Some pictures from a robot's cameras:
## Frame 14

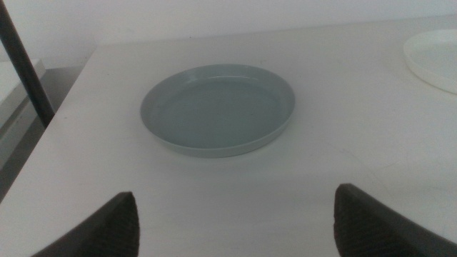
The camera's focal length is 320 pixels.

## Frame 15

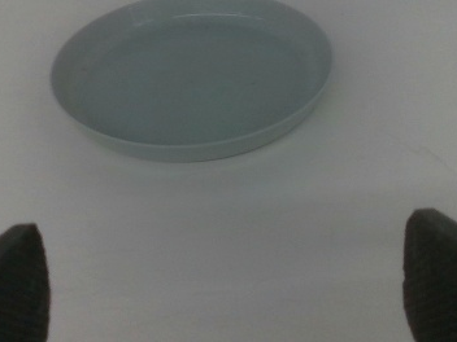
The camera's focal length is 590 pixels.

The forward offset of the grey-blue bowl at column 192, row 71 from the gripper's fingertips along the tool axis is 29.0 cm.
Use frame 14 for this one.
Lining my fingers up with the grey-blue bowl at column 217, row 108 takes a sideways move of 1.7 cm left.
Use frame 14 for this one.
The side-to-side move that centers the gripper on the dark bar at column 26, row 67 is 24.0 cm left.
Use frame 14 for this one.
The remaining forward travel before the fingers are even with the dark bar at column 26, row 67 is 28.0 cm.
